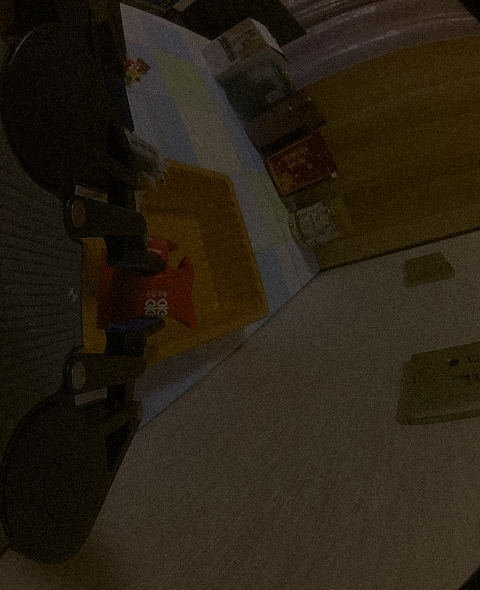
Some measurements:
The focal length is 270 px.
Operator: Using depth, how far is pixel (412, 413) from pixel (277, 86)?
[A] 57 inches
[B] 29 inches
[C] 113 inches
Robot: B
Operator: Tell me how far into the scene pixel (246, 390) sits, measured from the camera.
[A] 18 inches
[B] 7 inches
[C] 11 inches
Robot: C
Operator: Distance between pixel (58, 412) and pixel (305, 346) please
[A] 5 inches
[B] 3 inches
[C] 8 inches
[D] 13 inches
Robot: D
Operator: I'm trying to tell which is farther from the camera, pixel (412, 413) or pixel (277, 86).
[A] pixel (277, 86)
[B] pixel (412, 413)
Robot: A
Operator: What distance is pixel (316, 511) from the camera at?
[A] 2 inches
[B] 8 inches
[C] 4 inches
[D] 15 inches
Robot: C
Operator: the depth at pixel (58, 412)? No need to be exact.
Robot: 2 inches
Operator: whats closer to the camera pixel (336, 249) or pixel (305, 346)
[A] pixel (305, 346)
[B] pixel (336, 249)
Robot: A
